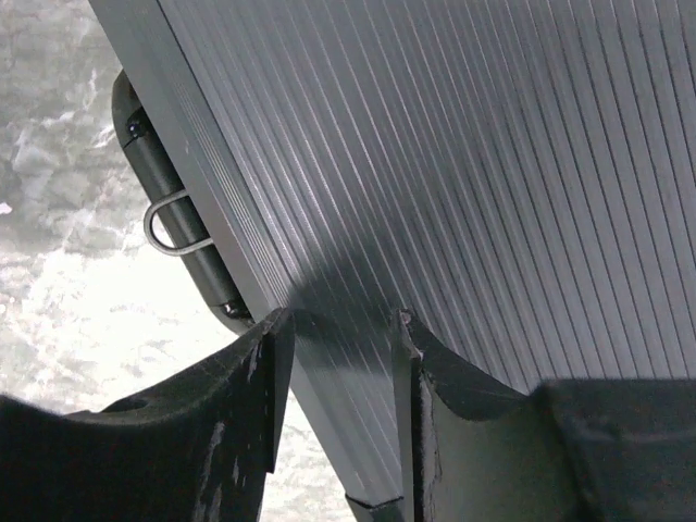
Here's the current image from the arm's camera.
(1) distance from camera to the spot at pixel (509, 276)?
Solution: It's 14.4 centimeters away.
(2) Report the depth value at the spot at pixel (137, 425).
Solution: The spot at pixel (137, 425) sits about 4.9 centimeters away.
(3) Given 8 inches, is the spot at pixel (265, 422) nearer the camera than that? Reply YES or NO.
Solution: YES.
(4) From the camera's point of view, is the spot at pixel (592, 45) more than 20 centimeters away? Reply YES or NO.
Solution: NO.
